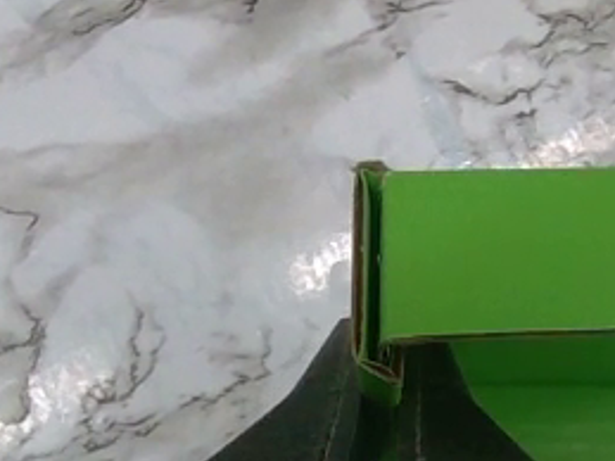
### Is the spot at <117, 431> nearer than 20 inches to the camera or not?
yes

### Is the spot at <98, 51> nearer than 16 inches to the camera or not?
yes

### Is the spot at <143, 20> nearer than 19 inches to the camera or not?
yes

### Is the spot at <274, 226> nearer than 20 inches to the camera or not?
yes

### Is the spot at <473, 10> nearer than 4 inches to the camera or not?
no

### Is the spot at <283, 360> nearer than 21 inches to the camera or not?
yes

